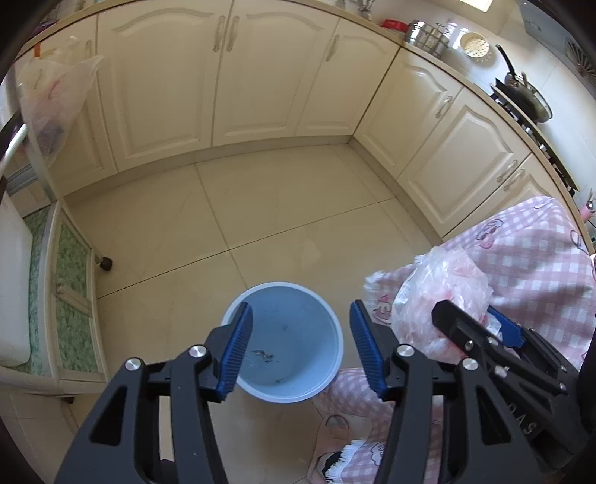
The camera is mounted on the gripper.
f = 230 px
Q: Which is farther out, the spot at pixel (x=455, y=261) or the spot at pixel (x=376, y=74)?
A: The spot at pixel (x=376, y=74)
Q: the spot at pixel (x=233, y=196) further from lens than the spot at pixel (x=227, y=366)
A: Yep
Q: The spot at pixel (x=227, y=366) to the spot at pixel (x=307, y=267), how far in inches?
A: Roughly 29.9 in
